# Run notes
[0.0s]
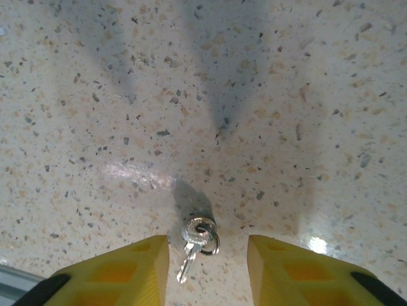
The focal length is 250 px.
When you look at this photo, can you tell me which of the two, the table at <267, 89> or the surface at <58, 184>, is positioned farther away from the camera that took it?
the surface at <58, 184>
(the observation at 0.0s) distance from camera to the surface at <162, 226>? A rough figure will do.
117 millimeters
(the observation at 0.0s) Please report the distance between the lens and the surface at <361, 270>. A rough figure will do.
65 millimeters
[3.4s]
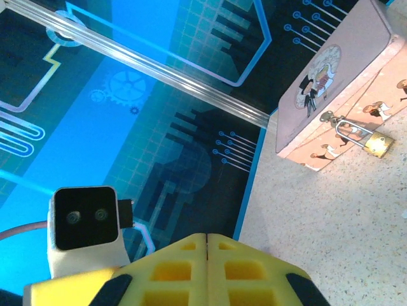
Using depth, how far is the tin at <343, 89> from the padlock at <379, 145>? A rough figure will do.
89 millimeters
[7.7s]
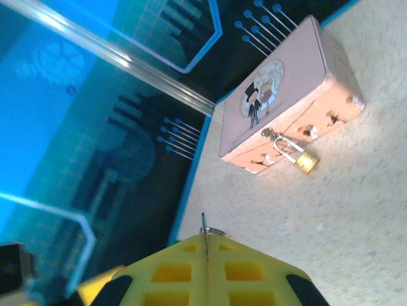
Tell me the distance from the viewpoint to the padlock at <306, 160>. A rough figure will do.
382 millimeters
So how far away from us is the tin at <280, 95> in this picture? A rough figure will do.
394 millimeters
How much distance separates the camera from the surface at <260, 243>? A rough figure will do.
419 millimeters
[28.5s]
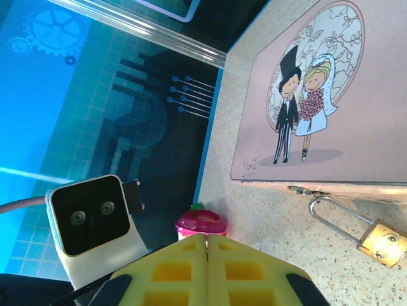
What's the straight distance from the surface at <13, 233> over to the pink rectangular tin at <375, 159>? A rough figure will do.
730 millimeters
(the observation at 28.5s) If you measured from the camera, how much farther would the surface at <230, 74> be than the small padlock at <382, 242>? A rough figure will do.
510 millimeters
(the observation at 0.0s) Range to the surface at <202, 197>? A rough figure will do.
109 millimeters
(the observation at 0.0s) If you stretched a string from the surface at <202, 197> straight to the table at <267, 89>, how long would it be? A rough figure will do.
52 millimeters
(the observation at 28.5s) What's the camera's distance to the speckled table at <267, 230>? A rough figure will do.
358 millimeters
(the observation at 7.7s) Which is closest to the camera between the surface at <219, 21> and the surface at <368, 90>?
the surface at <368, 90>
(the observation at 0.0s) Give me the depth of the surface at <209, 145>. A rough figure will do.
103 millimeters
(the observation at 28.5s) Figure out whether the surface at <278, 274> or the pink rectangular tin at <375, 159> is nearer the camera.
the surface at <278, 274>
